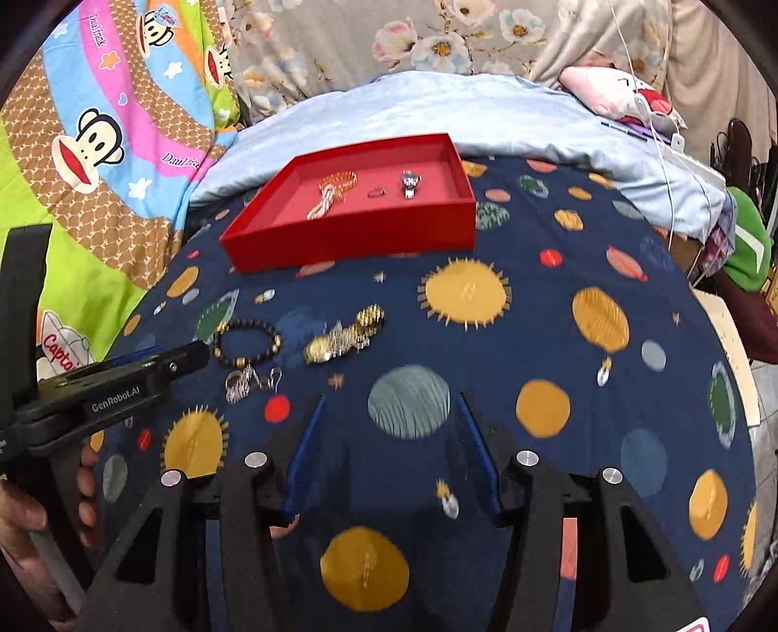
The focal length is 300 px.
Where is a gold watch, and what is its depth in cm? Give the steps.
Pixel: (343, 336)
Edge pixels: (304, 357), (384, 318)
Apparent size = sqrt((384 - 304)^2 + (357 - 318)^2) = 89 px
Real size: about 6.3 cm
Distance = focal length * real size / apparent size = 300 * 6.3 / 89 = 21.2 cm
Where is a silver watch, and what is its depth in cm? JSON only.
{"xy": [410, 184], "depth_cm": 33.4}
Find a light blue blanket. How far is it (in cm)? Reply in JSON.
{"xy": [462, 107], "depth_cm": 56.8}
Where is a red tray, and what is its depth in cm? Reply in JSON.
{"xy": [350, 236], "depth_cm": 24.7}
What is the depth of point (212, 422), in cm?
18.5
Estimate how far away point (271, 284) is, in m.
0.27
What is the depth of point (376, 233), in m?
0.24
